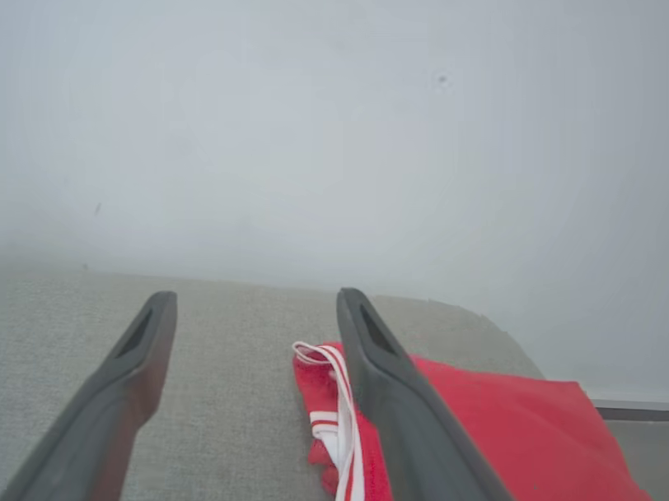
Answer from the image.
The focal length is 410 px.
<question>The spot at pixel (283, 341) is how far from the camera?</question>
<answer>About 0.335 m.</answer>
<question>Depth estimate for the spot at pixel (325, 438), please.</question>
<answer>Depth: 0.225 m.</answer>
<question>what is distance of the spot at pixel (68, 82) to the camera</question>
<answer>0.412 m, roughly.</answer>
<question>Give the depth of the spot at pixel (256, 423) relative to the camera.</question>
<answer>0.255 m.</answer>
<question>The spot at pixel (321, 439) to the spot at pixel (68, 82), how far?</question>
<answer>My estimate is 0.445 m.</answer>
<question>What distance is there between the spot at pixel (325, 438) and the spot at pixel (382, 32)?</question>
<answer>About 0.405 m.</answer>
